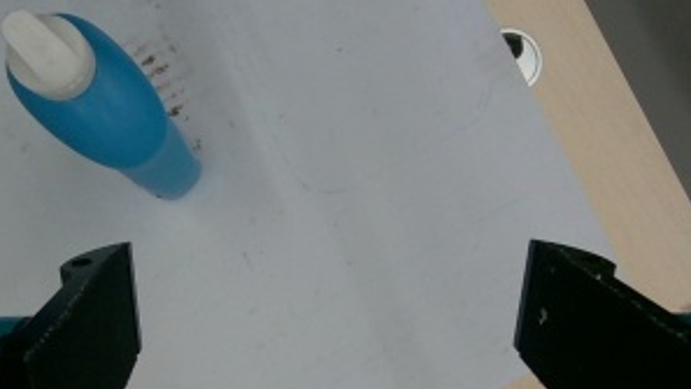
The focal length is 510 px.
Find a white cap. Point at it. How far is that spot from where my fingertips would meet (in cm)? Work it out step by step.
Where the fingertips would meet: pixel (313, 268), depth ≈ 11.2 cm
White cap: pixel (50, 52), depth ≈ 20.1 cm
Forward = object depth − fingertip depth = 20.1 − 11.2 = 8.9 cm
Right of the fingertips ≈ -9.8 cm
Down from the fingertips ≈ -8.1 cm
Total distance = √(forward² + right² + down²) = √(8.9² + (-9.8)² + (-8.1)²) = 15.5 cm
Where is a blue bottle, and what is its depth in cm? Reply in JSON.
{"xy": [80, 85], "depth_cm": 21.5}
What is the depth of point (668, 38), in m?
1.11
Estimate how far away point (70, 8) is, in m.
0.40
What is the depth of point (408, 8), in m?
0.41
